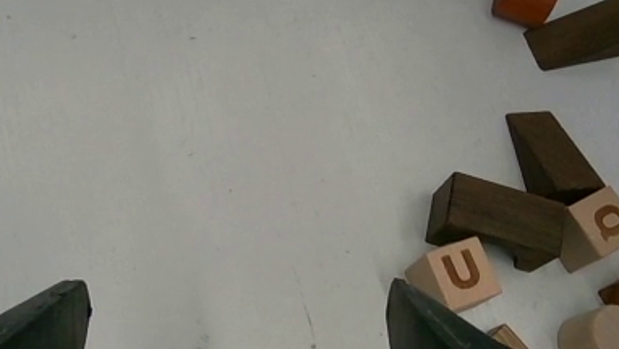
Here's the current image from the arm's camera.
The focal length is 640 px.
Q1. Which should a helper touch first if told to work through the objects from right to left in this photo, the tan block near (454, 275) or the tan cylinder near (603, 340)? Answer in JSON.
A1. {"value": "the tan cylinder"}

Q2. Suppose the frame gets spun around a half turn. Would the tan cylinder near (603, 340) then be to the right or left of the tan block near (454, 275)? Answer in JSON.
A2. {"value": "left"}

